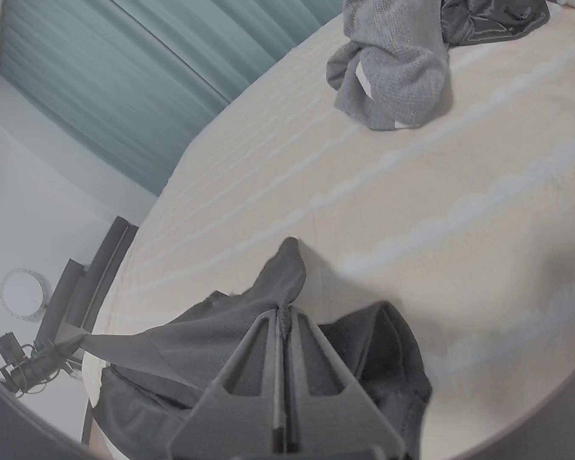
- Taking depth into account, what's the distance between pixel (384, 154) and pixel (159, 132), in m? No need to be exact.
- about 2.03 m
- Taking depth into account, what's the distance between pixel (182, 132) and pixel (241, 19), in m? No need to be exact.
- about 1.02 m
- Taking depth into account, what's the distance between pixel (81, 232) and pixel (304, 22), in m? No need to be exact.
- about 2.64 m
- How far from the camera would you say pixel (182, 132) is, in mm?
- about 1596 mm
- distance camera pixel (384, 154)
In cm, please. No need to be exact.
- about 18 cm
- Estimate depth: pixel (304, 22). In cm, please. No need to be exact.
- about 90 cm
